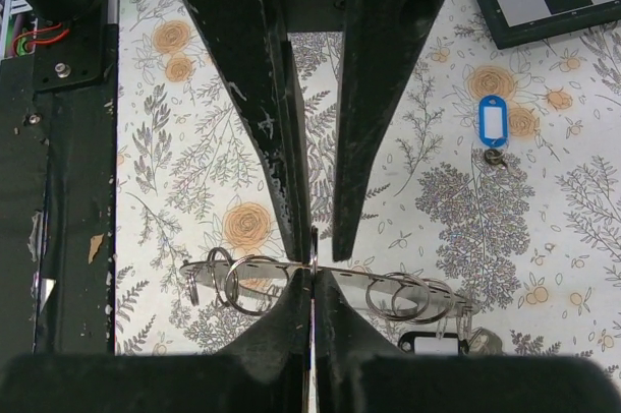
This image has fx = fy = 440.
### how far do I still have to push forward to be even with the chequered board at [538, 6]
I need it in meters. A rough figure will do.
Still 0.30 m.

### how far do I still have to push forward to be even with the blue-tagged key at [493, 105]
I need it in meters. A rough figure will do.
Still 0.23 m.

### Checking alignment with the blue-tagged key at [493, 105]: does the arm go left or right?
I'm going with right.

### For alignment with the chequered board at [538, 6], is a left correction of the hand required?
no

